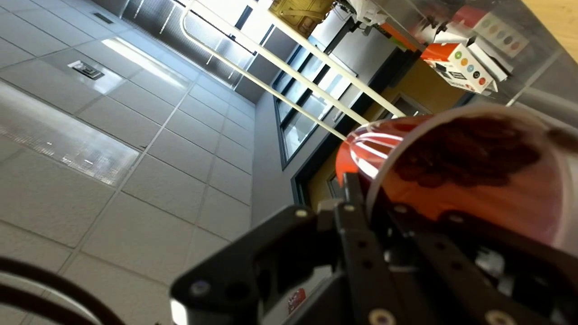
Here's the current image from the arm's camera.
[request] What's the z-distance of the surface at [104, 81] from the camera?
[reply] 3.66 metres.
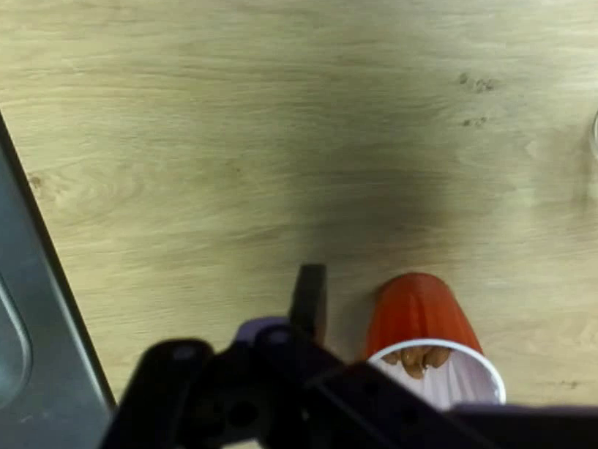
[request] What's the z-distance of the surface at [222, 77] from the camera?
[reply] 0.38 metres.
